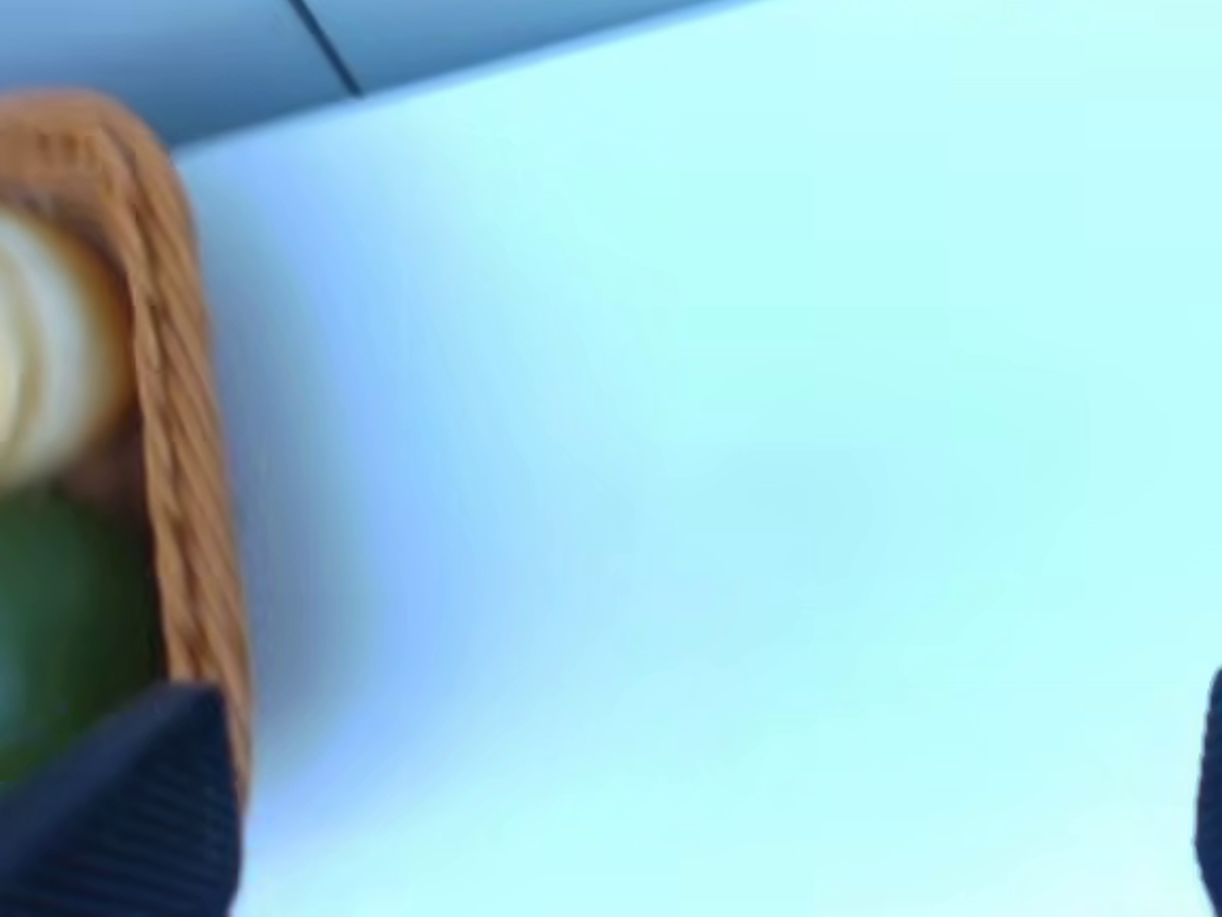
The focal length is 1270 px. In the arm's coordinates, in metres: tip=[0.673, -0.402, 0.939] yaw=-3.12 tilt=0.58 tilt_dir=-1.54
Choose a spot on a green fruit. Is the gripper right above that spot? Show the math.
Green fruit: at (54, 623)
Going straight down, the gripper lands at: (700, 692)
Gap right in the image: about -0.141 m
Gap up in the image: about 0.018 m
Image right, in the arm's axes = (cos(yaw), sin(yaw)) = (cos(-3.12), sin(-3.12)) = (-1.000, -0.022)
Image up, in the arm's axes = (-sin(yaw), cos(yaw)) = (0.022, -1.000)
Move = gap right * image right + gap up * image up = -0.141 * (-1.000, -0.022) + 0.018 * (0.022, -1.000) = (0.141, -0.015) m
Goal = tip + move = (0.673, -0.402) + (0.141, -0.015) = (0.814, -0.417) m
Length of the move = sqrt(0.141^2 + (-0.015)^2) = 0.142 m
Lined up (within 0.02 m)? 0.142 >= 0.02, so no
